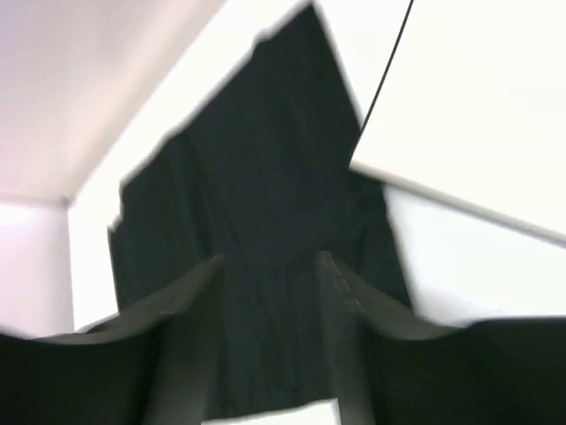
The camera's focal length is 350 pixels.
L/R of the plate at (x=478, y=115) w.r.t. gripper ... right
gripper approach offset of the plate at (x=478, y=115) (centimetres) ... 12.2
